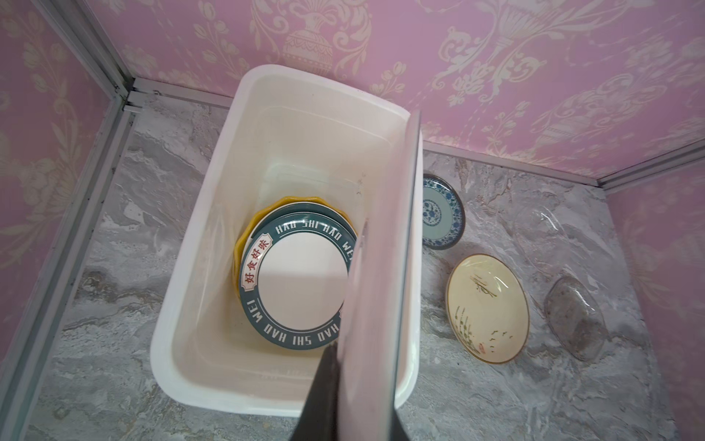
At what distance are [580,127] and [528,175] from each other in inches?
5.29

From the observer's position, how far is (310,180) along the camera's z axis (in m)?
0.456

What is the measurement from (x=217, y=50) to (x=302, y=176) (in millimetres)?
230

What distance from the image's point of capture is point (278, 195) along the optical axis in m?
0.431

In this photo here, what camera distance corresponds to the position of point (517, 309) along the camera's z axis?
0.477m

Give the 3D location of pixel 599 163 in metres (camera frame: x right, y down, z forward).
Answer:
(0.658, -0.130, 0.651)

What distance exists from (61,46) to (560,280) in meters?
0.967

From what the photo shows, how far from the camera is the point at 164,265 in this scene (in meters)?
0.361

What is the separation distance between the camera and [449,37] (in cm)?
36.7

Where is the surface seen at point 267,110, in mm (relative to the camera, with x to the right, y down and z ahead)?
(-111, -135, 335)

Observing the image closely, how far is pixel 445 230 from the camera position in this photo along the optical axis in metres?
0.510

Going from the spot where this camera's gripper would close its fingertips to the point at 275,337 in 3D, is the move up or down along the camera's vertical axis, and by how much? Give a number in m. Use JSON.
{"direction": "down", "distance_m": 0.095}

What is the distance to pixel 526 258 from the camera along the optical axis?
0.548 metres

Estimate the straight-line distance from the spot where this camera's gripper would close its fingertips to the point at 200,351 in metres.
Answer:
0.215

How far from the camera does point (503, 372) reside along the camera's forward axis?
0.455 meters

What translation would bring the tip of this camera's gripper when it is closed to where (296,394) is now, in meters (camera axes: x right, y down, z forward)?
(-0.046, 0.095, 0.121)

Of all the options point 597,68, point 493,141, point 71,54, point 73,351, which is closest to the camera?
point 73,351

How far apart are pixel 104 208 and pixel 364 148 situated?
39.5 centimetres

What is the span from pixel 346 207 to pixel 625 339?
0.689 metres

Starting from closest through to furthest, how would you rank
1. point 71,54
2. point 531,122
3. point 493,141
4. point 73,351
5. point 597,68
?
point 73,351
point 71,54
point 597,68
point 531,122
point 493,141

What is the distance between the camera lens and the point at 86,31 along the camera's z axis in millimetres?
360

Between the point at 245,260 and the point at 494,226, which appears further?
the point at 494,226

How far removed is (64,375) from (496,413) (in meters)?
0.633

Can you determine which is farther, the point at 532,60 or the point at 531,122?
the point at 531,122

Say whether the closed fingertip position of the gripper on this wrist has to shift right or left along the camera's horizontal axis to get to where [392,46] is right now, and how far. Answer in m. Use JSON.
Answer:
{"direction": "right", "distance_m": 0.066}

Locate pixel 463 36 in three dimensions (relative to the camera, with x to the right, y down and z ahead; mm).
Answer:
(169, -249, 365)

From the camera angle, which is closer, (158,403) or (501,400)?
(158,403)
